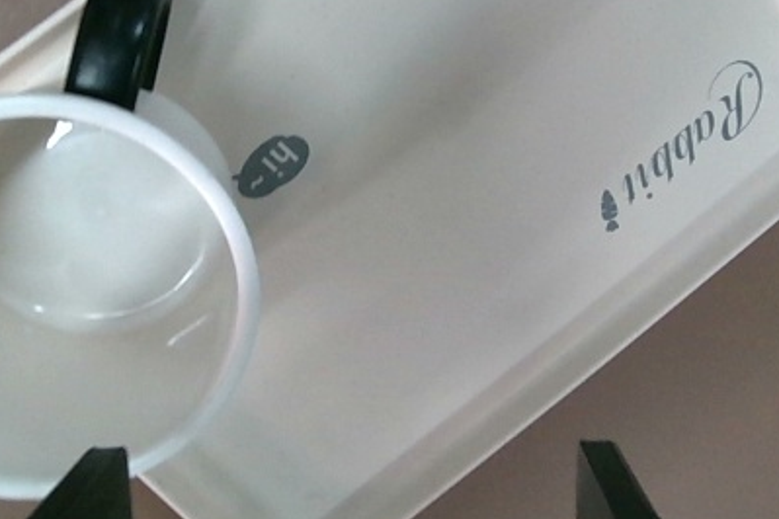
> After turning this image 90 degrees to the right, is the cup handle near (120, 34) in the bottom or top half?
top
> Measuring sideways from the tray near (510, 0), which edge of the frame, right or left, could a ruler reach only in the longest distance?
left
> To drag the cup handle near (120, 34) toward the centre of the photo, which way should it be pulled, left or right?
right
